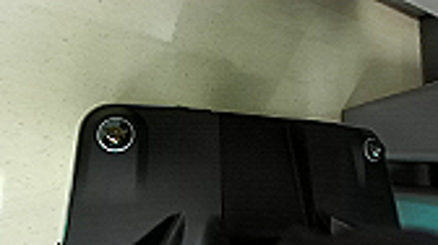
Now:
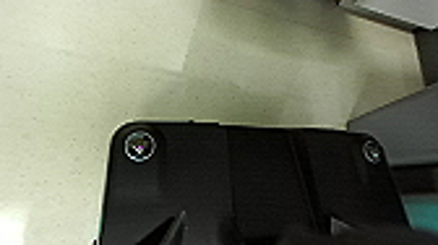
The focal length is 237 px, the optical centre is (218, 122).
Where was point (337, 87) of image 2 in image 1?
[336, 72]
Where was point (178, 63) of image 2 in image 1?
[167, 33]
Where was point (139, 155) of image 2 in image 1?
[115, 144]
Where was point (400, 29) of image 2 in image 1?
[405, 14]
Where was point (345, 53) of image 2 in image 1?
[348, 36]
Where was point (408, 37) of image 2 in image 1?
[413, 24]
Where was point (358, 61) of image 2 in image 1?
[360, 45]
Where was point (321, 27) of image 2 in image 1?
[327, 4]
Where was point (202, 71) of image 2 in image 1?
[193, 44]
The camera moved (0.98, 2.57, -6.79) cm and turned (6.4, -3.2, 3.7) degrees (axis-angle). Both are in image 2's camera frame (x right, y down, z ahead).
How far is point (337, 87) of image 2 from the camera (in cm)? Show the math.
In image 1: (336, 72)
Lens distortion: small
Corrected for the turn = (336, 72) rotated by (-6.4, 3.2, -3.7) degrees = (348, 90)
Parallax in x = 348 - 337 = 11 px
Pixels from centre = 348 - 218 = 130 px
Depth = (focal length * move right - pixels from centre * move ahead) / parallax = (237 * 0.98 - 130 * (-6.79)) / 11 = (232.26 - (-882.7)) / 11 = 1114.96 / 11 = 101.4 cm
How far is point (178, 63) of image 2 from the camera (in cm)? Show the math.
In image 1: (167, 33)
Lens distortion: small
Corrected for the turn = (167, 33) rotated by (-6.4, 3.2, -3.7) degrees = (178, 66)
Parallax in y = 66 - 63 = 3 px, too small to triangulate
Estimated depth ≈ 83.9 cm
